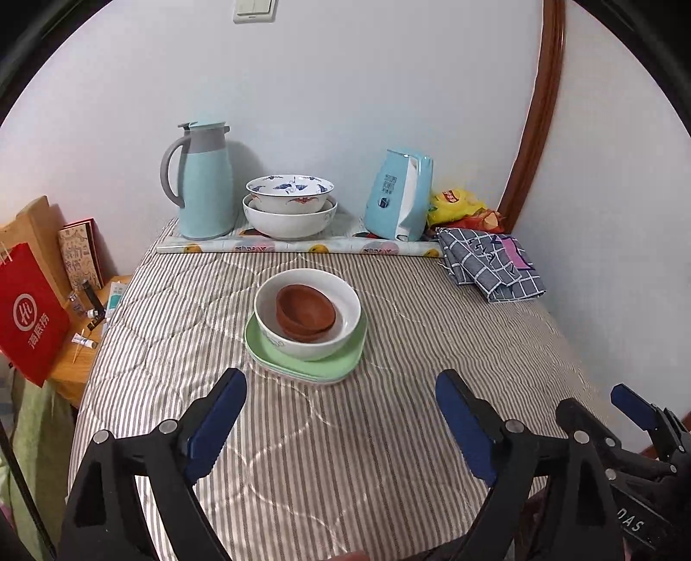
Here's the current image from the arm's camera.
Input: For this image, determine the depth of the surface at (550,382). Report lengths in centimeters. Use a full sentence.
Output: From the lens, the surface at (550,382) is about 35.0 centimeters away.
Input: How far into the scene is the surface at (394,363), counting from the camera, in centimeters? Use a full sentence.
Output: The surface at (394,363) sits 35.0 centimeters from the camera.
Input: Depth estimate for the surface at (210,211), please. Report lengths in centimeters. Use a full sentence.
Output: Relative to the camera, the surface at (210,211) sits at a depth of 46.1 centimeters.
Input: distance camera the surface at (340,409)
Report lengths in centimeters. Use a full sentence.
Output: The camera is separated from the surface at (340,409) by 28.9 centimeters.
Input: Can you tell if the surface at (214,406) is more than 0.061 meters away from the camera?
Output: Yes
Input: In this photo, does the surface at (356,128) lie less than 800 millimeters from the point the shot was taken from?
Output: Yes
